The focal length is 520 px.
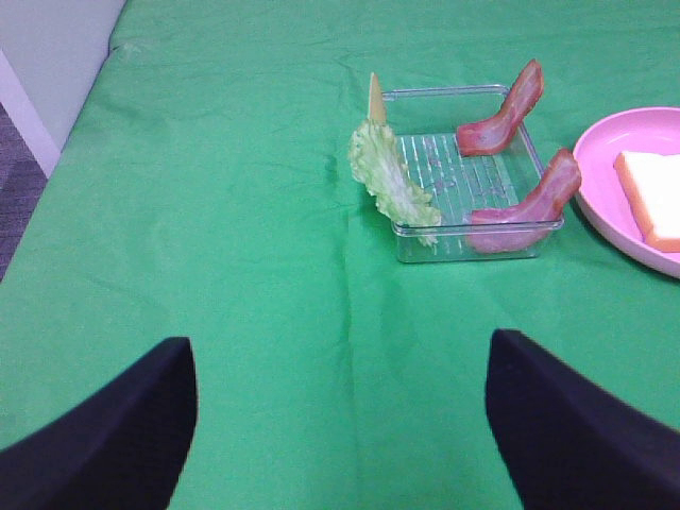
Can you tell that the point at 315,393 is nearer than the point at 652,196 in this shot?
Yes

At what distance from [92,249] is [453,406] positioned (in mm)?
333

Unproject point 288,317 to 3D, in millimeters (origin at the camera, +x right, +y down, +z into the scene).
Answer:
(-39, 68, 417)

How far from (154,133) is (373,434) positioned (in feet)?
1.311

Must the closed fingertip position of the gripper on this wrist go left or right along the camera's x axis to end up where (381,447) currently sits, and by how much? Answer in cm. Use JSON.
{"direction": "right", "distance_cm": 2.9}

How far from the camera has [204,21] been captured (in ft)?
2.422

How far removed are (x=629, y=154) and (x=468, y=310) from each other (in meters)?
0.230

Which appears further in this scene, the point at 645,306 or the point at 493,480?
the point at 645,306

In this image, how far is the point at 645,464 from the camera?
68mm

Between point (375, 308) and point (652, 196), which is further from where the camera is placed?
point (652, 196)

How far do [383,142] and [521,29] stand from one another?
0.374 meters

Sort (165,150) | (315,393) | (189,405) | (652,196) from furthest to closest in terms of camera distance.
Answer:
(165,150) → (652,196) → (315,393) → (189,405)

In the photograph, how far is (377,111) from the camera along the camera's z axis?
1.536 ft

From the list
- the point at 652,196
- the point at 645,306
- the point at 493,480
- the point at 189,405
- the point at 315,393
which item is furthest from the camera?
the point at 652,196

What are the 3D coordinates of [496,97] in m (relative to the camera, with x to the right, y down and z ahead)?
(0.161, -0.137, 0.534)

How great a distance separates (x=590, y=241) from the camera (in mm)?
457

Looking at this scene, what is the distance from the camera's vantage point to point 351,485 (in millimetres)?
334

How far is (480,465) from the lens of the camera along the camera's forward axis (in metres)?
0.339

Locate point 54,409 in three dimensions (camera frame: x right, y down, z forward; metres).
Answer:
(-0.199, 0.125, 0.373)

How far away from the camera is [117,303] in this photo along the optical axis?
43.1cm

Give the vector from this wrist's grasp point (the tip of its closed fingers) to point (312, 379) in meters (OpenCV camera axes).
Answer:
(-0.018, 0.076, 0.260)

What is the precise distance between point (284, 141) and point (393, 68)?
0.185m

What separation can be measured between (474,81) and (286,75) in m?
0.226

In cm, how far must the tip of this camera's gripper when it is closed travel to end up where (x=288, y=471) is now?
25.3

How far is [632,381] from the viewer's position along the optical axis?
0.373 metres

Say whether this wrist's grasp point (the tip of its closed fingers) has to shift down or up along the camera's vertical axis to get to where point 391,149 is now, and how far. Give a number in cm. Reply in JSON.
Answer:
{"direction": "up", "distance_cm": 10.4}

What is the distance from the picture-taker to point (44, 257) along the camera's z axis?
1.525 feet
